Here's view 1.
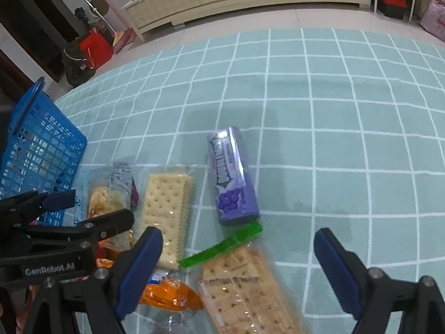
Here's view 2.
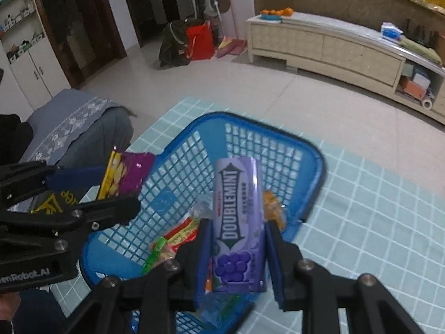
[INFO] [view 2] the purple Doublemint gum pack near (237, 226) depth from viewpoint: 115 mm.
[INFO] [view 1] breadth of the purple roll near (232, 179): 25 mm.
